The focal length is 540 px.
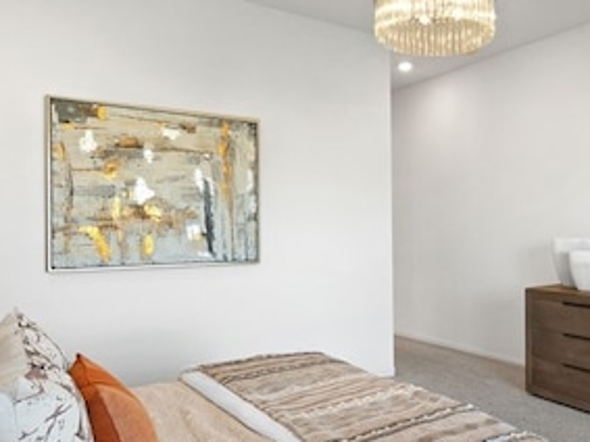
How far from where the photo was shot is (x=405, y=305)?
20.1ft

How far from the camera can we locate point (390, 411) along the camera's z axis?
5.85 feet

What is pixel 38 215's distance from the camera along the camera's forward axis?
3.42 metres

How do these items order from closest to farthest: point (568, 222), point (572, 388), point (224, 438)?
point (224, 438) → point (572, 388) → point (568, 222)

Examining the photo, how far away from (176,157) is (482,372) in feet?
9.79

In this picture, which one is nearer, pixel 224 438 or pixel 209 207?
pixel 224 438

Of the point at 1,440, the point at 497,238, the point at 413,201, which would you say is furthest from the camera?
the point at 413,201

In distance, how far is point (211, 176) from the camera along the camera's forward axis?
3819 mm

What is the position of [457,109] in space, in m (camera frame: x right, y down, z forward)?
(1.68, -1.13, 5.34)

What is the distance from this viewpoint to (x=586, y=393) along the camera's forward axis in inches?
130

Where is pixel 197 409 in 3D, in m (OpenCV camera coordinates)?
(-0.34, 0.71, 2.11)

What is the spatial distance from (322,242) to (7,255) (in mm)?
1929

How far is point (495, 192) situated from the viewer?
4.85 meters

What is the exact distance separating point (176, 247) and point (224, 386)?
1.59m

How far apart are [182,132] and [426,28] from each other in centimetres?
195

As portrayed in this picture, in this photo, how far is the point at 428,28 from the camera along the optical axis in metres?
2.24

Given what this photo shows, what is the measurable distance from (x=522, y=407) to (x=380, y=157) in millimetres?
2209

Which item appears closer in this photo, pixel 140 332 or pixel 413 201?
pixel 140 332

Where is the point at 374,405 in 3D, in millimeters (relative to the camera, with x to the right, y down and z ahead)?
(290, 649, 1862)

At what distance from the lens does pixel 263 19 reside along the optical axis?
4047 millimetres

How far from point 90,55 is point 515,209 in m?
3.42

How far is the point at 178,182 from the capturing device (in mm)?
3719

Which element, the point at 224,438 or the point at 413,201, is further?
the point at 413,201
